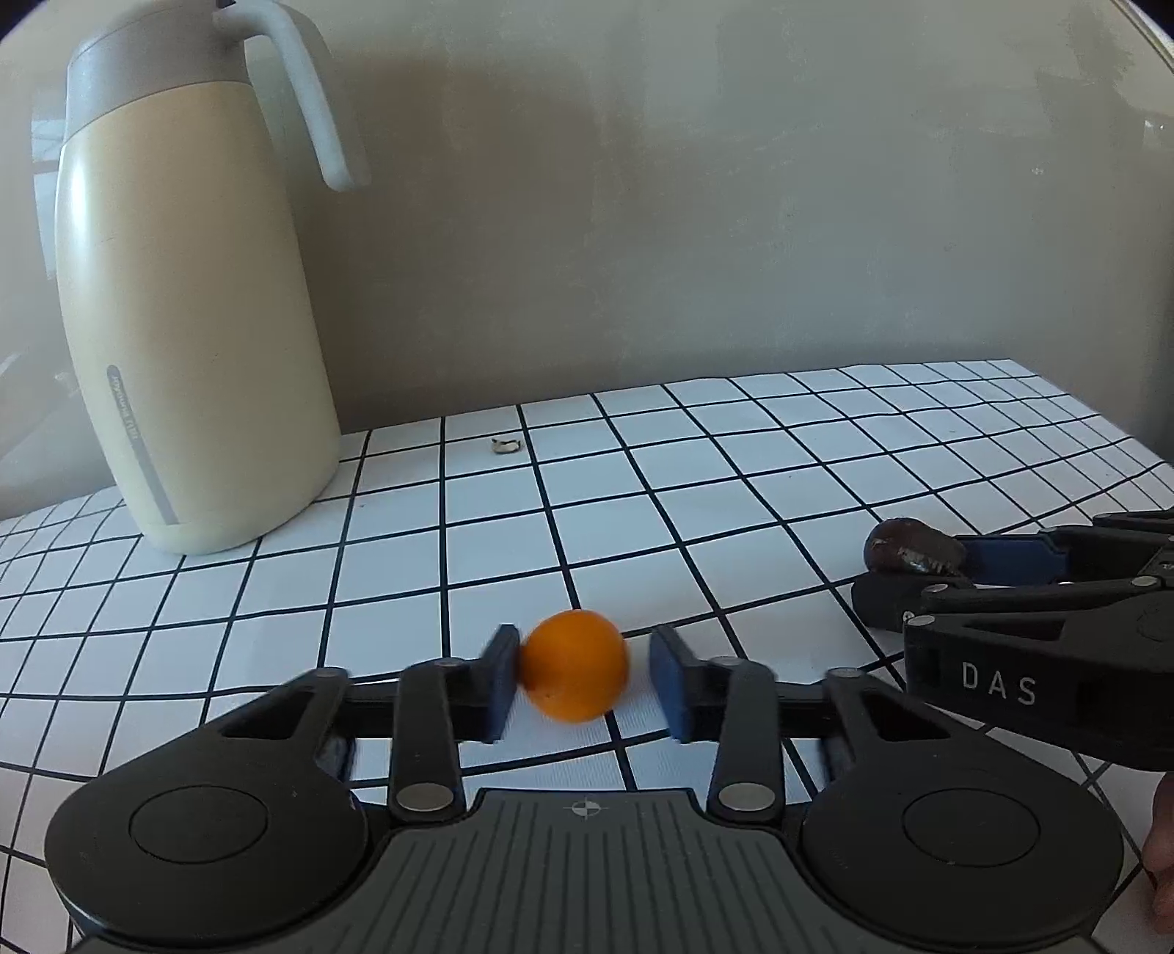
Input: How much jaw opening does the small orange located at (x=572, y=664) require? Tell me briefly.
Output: I'd estimate 2.8 centimetres.
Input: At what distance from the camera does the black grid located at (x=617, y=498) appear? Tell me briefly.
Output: Its depth is about 25.0 centimetres.
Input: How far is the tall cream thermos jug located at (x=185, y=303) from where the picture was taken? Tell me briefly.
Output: Roughly 16.7 centimetres.
